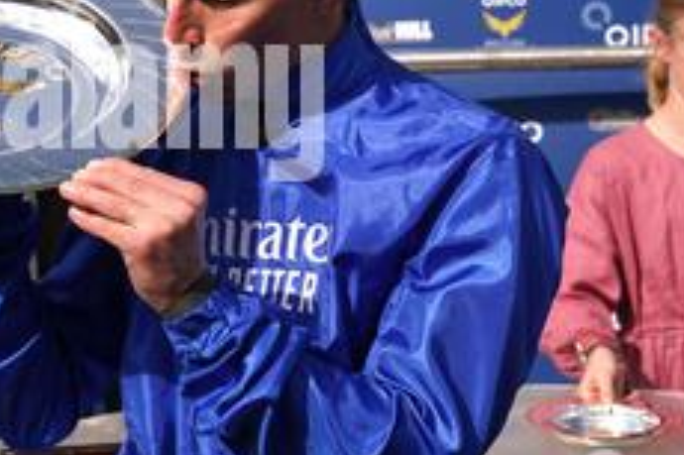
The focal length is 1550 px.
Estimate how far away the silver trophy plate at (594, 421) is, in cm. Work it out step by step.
Edge pixels: (542, 424), (662, 424)
Physical size ≈ 19.8 cm
Apparent size = 662 - 542 = 120 px
Depth = focal length × physical size / apparent size = 1550 × 19.8 / 120 = 255.8 cm
